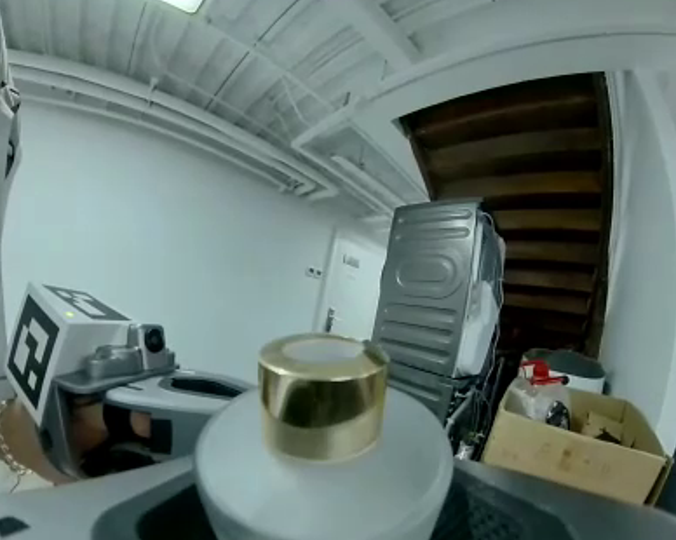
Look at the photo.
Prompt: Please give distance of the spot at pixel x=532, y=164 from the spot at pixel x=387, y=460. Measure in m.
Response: About 2.13 m.

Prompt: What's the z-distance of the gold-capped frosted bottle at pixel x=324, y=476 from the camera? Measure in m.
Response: The depth is 0.05 m.

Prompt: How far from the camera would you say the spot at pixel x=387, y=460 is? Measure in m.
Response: The camera is 0.05 m from the spot at pixel x=387, y=460.

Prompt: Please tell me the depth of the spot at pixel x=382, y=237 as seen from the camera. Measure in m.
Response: Maybe 3.84 m.

